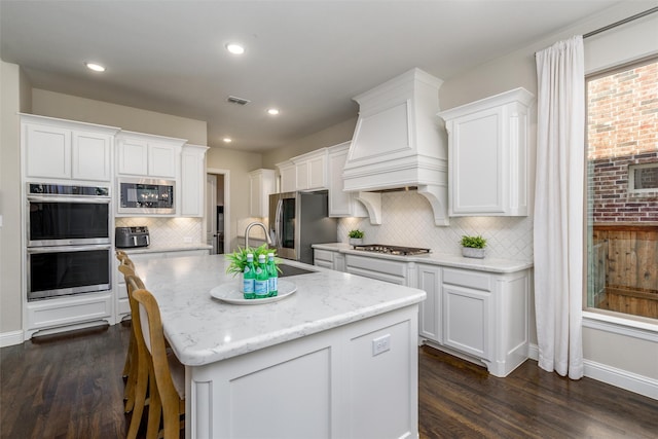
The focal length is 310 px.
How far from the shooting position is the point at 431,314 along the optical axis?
305cm

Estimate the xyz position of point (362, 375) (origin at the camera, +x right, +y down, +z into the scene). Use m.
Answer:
(0.16, 0.73, 1.46)

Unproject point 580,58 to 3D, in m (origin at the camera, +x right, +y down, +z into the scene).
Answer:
(2.00, -1.28, 2.50)

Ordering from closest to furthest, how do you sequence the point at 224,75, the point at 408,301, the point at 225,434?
the point at 225,434 → the point at 408,301 → the point at 224,75

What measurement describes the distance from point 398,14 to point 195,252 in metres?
3.76

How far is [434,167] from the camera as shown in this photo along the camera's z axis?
3.38 m

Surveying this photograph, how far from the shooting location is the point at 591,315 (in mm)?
2525

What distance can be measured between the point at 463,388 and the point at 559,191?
175 cm

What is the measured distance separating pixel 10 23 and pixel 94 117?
1.67 metres

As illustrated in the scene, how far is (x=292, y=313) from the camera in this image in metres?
1.37

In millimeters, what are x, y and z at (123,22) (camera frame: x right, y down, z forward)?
(-1647, -1585, 2525)

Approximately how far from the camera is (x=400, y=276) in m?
3.23

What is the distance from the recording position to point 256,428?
45.3 inches

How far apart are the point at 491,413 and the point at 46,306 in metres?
4.39

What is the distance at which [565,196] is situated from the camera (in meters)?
2.54

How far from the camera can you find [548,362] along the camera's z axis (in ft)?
8.63

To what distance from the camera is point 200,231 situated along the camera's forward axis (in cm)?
498

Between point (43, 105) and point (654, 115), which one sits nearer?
point (654, 115)

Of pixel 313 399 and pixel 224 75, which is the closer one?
pixel 313 399

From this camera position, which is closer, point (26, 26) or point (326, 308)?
point (326, 308)

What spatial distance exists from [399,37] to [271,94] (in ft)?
5.90

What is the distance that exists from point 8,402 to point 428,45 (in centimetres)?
431

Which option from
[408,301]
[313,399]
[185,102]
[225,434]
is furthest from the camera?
[185,102]
